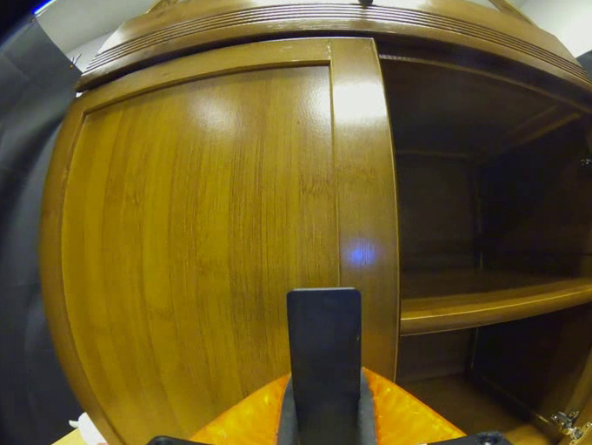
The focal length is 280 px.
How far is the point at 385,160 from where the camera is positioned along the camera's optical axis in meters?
0.15

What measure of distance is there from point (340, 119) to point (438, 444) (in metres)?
0.18

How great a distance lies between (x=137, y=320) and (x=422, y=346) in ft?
1.75

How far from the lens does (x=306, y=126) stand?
0.16 metres

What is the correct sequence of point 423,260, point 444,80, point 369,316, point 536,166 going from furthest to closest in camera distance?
1. point 423,260
2. point 536,166
3. point 444,80
4. point 369,316

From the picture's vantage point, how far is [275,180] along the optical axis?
158 mm

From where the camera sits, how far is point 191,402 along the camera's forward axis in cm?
14.3

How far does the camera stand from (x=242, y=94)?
0.548 feet

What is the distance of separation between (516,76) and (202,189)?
0.30 meters

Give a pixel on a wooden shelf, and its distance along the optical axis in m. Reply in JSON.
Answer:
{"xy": [503, 301], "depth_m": 0.169}

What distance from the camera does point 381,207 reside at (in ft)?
0.49

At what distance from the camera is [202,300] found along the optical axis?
0.498 ft

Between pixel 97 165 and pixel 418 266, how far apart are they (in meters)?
0.53

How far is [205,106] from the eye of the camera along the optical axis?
0.552 feet

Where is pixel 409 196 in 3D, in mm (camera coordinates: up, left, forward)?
(60, -214, 499)

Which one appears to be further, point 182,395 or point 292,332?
point 182,395

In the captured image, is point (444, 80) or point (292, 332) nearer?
point (292, 332)

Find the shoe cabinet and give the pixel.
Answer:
[330,10]

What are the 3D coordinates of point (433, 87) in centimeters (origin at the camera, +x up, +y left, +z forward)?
(15.5, -12.9, 22.0)
